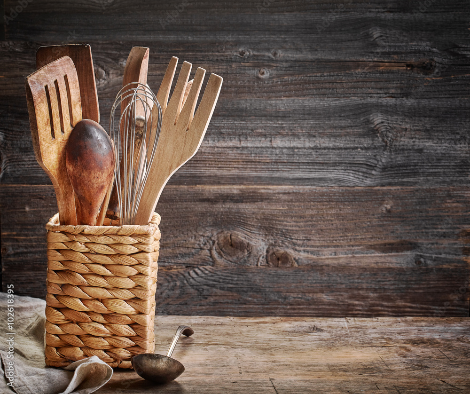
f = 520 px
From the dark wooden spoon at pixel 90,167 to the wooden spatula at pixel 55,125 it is 5.2 centimetres.
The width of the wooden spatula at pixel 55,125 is 4.9 centimetres.
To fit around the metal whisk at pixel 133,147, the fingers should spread 4.6 centimetres.
